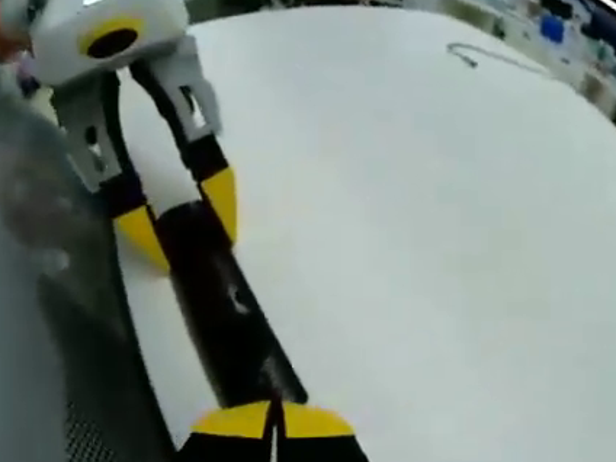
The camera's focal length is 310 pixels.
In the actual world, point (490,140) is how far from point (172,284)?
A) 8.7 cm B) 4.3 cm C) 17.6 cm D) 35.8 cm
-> D) 35.8 cm
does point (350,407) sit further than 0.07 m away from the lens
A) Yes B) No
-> A) Yes
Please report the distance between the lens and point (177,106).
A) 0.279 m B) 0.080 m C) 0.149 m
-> C) 0.149 m
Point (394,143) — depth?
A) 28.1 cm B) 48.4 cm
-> A) 28.1 cm
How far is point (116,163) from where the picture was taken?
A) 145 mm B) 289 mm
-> A) 145 mm
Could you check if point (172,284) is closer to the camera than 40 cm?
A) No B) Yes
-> B) Yes
